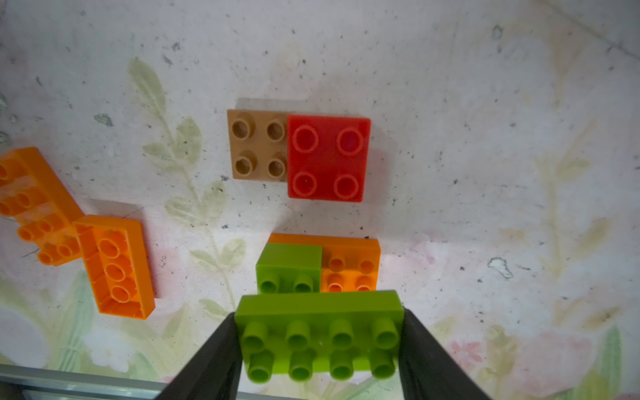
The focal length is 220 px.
> Width of the orange plastic brick at x=112, y=245 please. Use cm.
3.5
> Give me a length estimate for the lime-green studded plastic oblong brick at x=336, y=332. Use cm.
5.7
> What's the end-to-end length of the orange plastic brick at x=112, y=245 (cm)?
6.5
> depth of the lime-green studded plastic oblong brick at x=336, y=332
Use cm.
8.1
